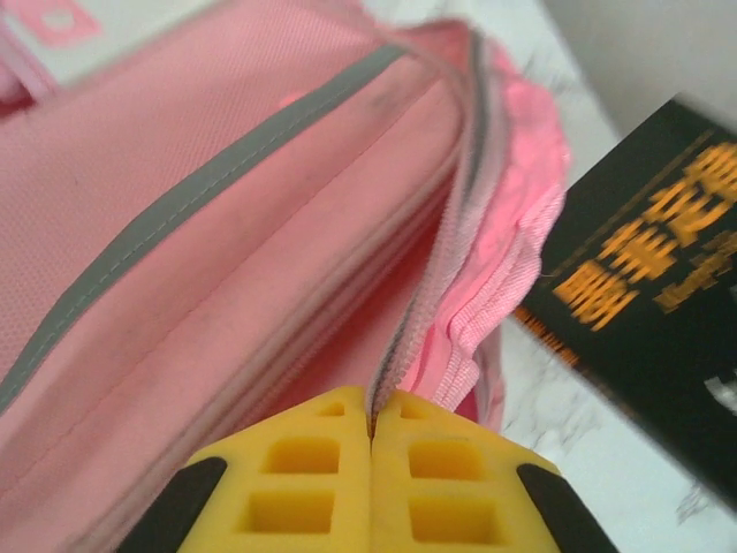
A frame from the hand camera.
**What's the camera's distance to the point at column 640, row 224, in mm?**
219

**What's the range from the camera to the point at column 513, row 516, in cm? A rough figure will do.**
5

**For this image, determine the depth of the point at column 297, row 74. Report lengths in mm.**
273

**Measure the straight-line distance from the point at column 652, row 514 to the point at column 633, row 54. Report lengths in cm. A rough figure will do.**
44

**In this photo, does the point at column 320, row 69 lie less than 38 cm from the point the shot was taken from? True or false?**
true

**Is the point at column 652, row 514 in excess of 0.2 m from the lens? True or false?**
true

